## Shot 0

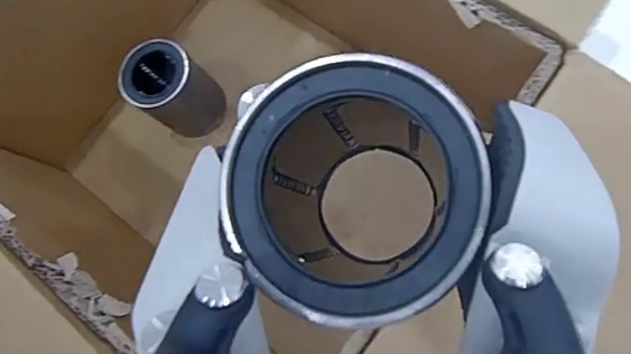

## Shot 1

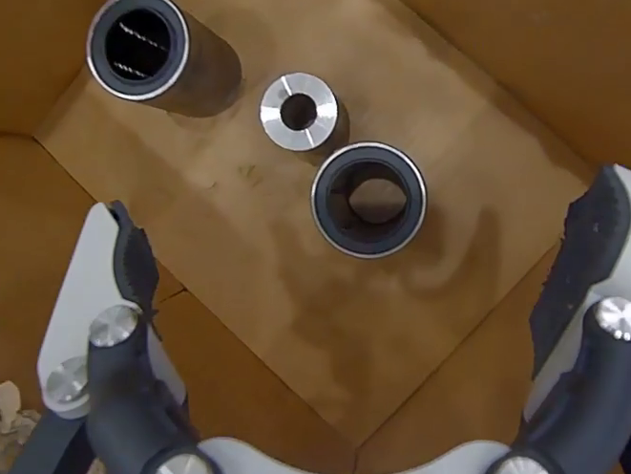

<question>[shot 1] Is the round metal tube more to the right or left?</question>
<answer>Left</answer>
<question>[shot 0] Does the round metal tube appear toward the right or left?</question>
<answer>Left</answer>
